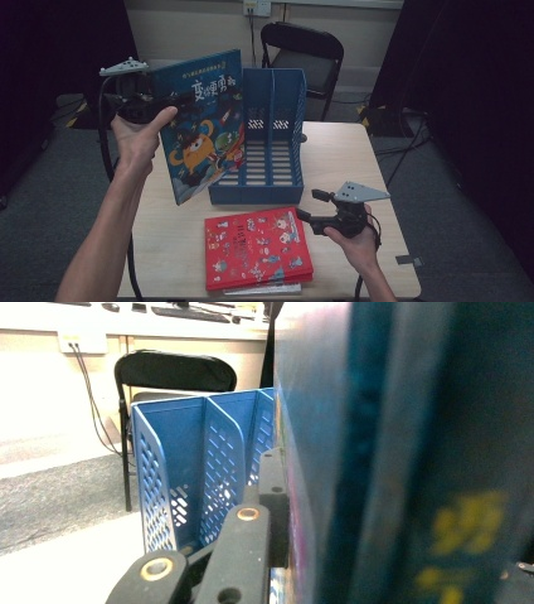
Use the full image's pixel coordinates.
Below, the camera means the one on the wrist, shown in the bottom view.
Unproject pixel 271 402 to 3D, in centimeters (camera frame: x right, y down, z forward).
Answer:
(0.6, -6.9, 36.8)

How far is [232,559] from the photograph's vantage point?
0.063 m

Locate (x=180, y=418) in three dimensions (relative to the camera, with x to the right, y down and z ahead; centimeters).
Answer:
(-10.3, -4.1, 32.5)

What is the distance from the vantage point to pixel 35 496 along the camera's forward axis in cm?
125.8

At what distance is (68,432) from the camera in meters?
1.524

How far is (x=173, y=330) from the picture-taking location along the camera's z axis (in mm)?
1440

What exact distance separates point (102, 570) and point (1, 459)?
1502 mm

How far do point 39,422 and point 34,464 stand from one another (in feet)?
0.915

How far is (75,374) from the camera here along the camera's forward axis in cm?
125.6

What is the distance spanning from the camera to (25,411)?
1.220 m

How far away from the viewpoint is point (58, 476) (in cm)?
138.1

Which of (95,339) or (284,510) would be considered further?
(95,339)

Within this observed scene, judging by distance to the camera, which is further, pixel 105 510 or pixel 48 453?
pixel 48 453

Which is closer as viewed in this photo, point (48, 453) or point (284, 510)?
point (284, 510)

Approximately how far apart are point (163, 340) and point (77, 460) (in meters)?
0.813

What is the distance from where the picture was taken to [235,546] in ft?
0.219

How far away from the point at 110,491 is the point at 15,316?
0.806 metres
